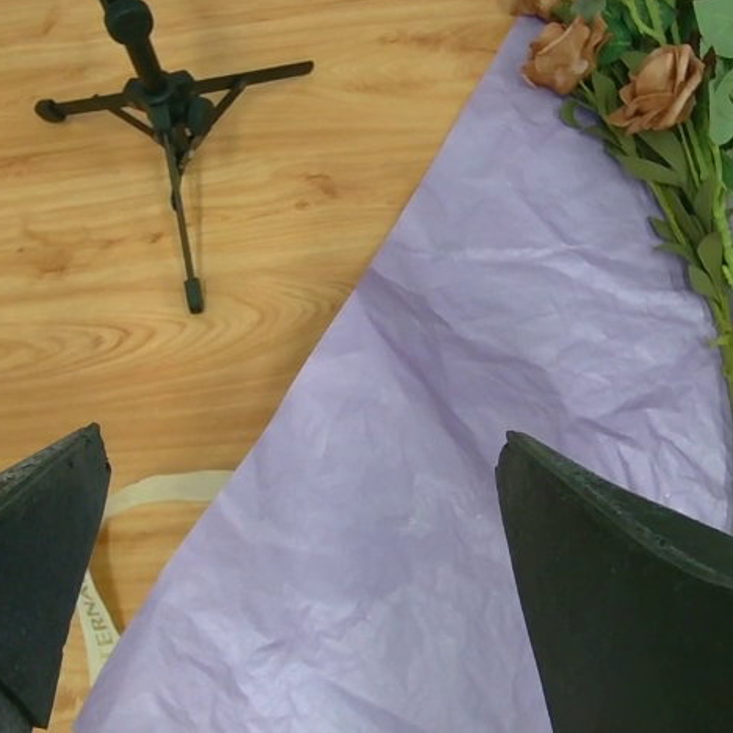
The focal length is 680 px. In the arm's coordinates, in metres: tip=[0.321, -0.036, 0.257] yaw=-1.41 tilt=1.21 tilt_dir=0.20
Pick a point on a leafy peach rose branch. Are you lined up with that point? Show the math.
Leafy peach rose branch: pixel (675, 58)
Spot straight below the gripper: (340, 523)
Offset right in the picture ≈ 0.187 m
Offset up in the picture ≈ 0.247 m
Picture right, in the arm's axes = (cos(yaw), sin(yaw)) = (cos(-1.41), sin(-1.41)) = (0.160, -0.987)
Picture up, in the arm's axes = (-sin(yaw), cos(yaw)) = (0.987, 0.160)
Move = offset right × picture right + offset up × picture up = 0.187 × (0.160, -0.987) + 0.247 × (0.987, 0.160) = (0.274, -0.145) m
Goal = tip + move = (0.321, -0.036) + (0.274, -0.145) = (0.595, -0.181) m
Distance to move = √(0.274² + (-0.145)²) = 0.310 m
Lined up (within 0.02 m)? 0.310 ≥ 0.02, so no
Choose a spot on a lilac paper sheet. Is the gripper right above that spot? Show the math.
Lilac paper sheet: pixel (331, 619)
Spot straight below the gripper: (340, 523)
Offset right in the picture ≈ -0.004 m
Offset up in the picture ≈ -0.044 m
Picture right, in the arm's axes = (cos(yaw), sin(yaw)) = (cos(-1.41), sin(-1.41)) = (0.160, -0.987)
Picture up, in the arm's axes = (-sin(yaw), cos(yaw)) = (0.987, 0.160)
Move = offset right × picture right + offset up × picture up = -0.004 × (0.160, -0.987) + (-0.044) × (0.987, 0.160) = (-0.044, -0.003) m
Goal = tip + move = (0.321, -0.036) + (-0.044, -0.003) = (0.277, -0.039) m
Distance to move = √((-0.044)² + (-0.003)²) = 0.044 m
Lined up (within 0.02 m)? 0.044 ≥ 0.02, so no
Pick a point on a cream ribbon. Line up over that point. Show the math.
Cream ribbon: pixel (169, 489)
Spot straight below the gripper: (340, 523)
Offset right in the picture ≈ -0.101 m
Offset up in the picture ≈ 0.023 m
Picture right, in the arm's axes = (cos(yaw), sin(yaw)) = (cos(-1.41), sin(-1.41)) = (0.160, -0.987)
Picture up, in the arm's axes = (-sin(yaw), cos(yaw)) = (0.987, 0.160)
Move = offset right × picture right + offset up × picture up = -0.101 × (0.160, -0.987) + 0.023 × (0.987, 0.160) = (0.007, 0.103) m
Goal = tip + move = (0.321, -0.036) + (0.007, 0.103) = (0.328, 0.067) m
Distance to move = √(0.007² + 0.103²) = 0.103 m
Lined up to begin with (within 0.02 m)? 0.103 ≥ 0.02, so no
